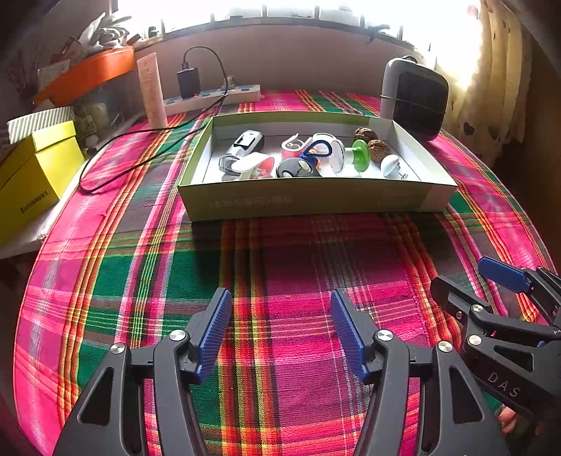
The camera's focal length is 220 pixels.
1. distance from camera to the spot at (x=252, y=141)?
Approximately 20.1cm.
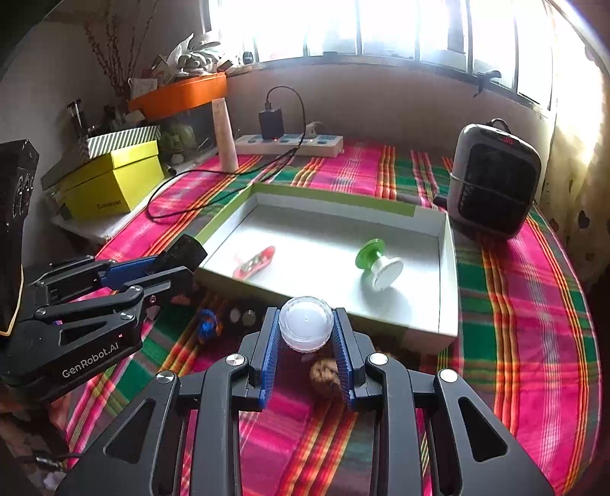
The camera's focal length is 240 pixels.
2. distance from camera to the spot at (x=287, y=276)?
Approximately 22.1cm.
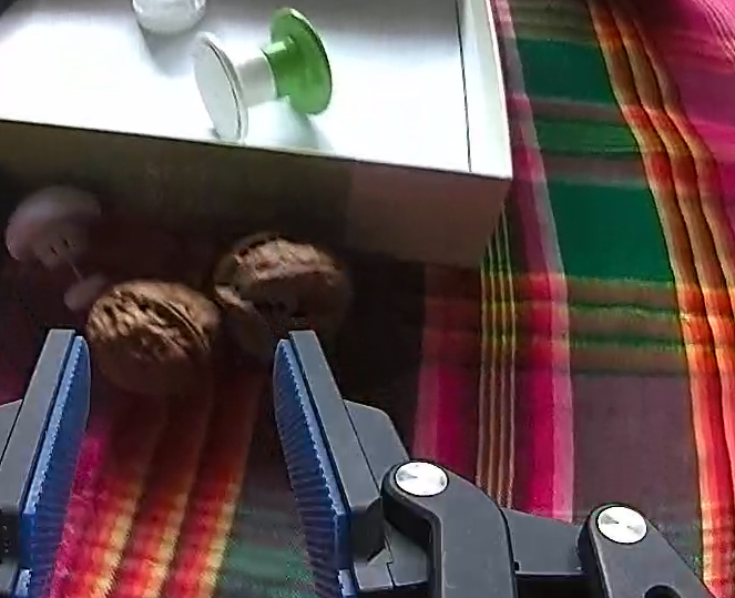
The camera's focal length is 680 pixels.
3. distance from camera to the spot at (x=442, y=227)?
Approximately 16.8cm.
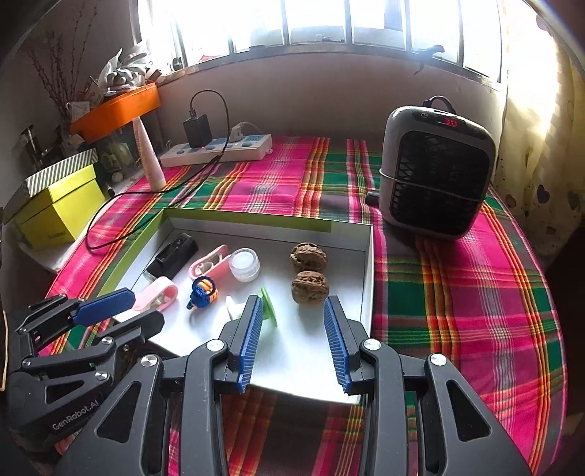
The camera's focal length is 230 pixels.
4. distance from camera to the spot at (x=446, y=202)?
Approximately 17.7cm.
